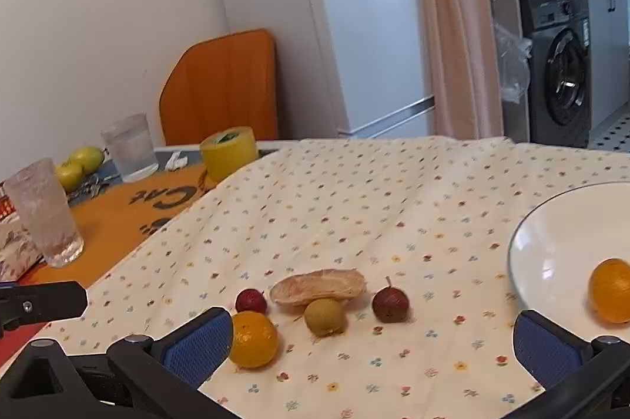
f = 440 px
<question>Work out the camera-relative left/right, up/down and forward/back move that takes the small orange fruit @ (617, 290) to the spot where the green fruit @ (324, 316) is. In cm, please.</question>
<answer>18.1 centimeters left, 2.4 centimeters down, 5.8 centimeters forward.</answer>
<question>The white plate @ (585, 226) doesn't move. Which way, right or left, does the green fruit @ (324, 316) need to travel in the image to reach it?</question>
<answer>Right.</answer>
<question>Determine whether the green fruit @ (324, 316) is down or up from the white plate @ (585, 226) in the image.</question>
<answer>Down.</answer>
<question>Is the green fruit @ (324, 316) narrow enough for gripper fingers that max out at 1.2 centimeters? Yes or no?</question>
<answer>No.</answer>
